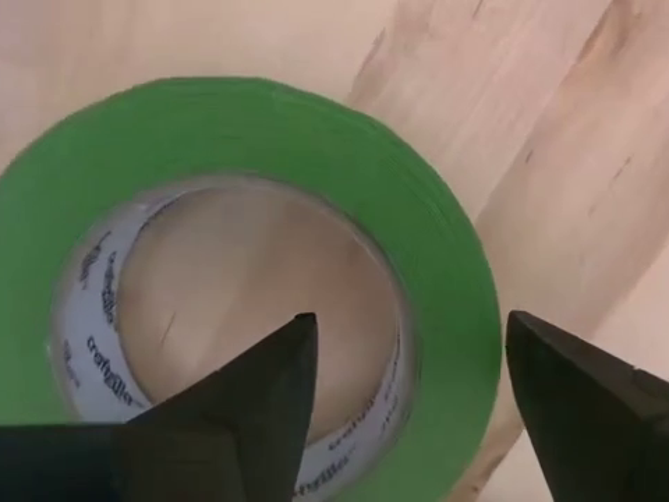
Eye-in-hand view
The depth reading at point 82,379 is one hundred five millimetres.
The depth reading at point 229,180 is ninety-two millimetres.
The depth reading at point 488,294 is ninety-one millimetres.
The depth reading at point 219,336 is one hundred twenty-two millimetres.
